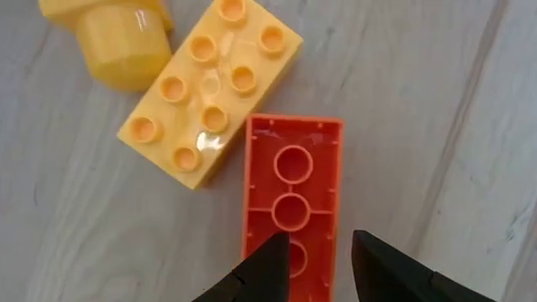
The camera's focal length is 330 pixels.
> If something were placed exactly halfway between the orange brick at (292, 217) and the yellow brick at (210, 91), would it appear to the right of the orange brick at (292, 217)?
no
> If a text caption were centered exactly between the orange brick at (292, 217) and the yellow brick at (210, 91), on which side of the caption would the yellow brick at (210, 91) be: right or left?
left
